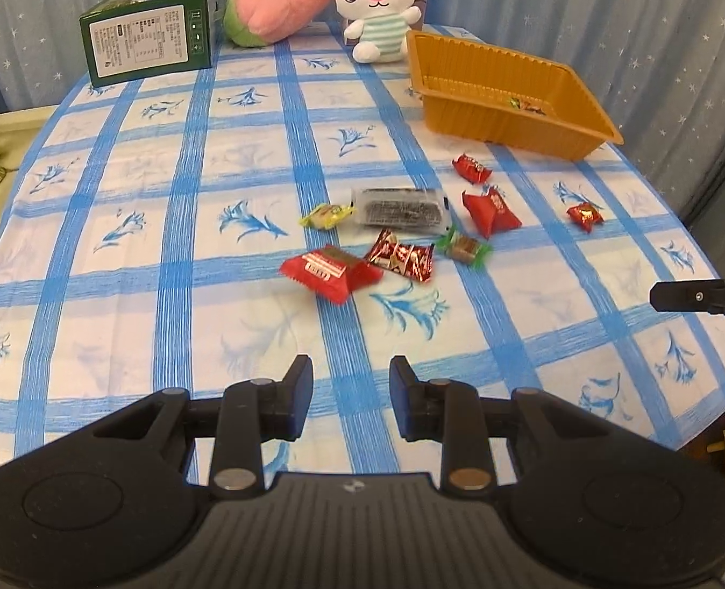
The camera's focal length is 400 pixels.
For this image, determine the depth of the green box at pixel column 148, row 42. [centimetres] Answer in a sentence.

From the lens, the green box at pixel column 148, row 42 is about 44.2 cm away.

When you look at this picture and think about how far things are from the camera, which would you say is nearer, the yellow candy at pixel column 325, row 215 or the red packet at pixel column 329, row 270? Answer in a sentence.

Between the red packet at pixel column 329, row 270 and the yellow candy at pixel column 325, row 215, the nearer to the camera turns out to be the red packet.

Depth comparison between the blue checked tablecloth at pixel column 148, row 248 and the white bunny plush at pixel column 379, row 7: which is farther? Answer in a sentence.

Comparing the blue checked tablecloth at pixel column 148, row 248 with the white bunny plush at pixel column 379, row 7, the object at greater depth is the white bunny plush.

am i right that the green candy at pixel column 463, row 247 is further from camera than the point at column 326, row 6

No.

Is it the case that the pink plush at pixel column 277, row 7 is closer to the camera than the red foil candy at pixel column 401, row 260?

No.

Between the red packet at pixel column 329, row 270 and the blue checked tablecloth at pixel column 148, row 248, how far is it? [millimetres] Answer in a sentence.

Measured in 3D, the distance from the blue checked tablecloth at pixel column 148, row 248 to the red packet at pixel column 329, row 270 is 166 mm.

